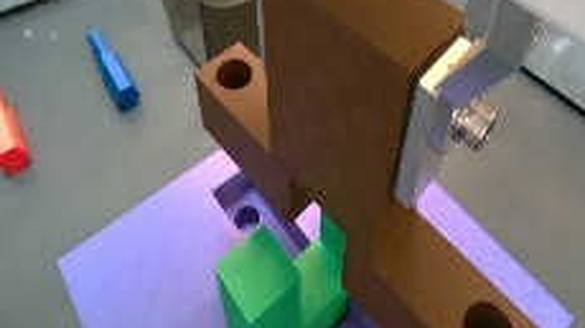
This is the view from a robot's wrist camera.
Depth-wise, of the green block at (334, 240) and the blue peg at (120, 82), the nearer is the green block.
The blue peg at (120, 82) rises 2.1 centimetres from the table.
